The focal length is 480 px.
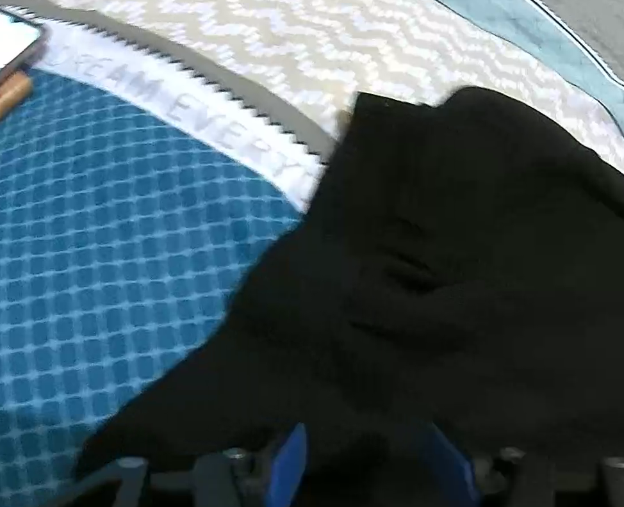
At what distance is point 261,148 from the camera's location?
0.267m

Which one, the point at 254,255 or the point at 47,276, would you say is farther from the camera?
the point at 254,255

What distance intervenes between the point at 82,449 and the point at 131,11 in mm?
290

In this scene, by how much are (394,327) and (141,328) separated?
118 millimetres

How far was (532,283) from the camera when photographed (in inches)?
10.10

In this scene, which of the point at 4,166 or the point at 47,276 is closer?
the point at 47,276

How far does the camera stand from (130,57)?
0.906 ft

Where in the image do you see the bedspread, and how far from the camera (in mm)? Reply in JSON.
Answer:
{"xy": [42, 290], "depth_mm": 196}

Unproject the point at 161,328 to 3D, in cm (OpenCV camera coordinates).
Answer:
(-6.9, 3.2, 20.9)

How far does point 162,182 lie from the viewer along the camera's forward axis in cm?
24.2

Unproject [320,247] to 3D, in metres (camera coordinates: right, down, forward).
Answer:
(0.004, -0.003, 0.237)

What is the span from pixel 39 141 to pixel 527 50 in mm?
451

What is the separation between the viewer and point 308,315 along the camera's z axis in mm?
219

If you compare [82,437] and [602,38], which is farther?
[602,38]

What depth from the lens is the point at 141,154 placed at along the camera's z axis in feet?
0.808

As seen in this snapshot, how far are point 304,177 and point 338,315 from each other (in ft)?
0.286

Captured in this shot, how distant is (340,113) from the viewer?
0.296 meters

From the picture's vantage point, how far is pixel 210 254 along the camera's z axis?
0.233 m

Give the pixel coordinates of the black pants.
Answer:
(491,290)
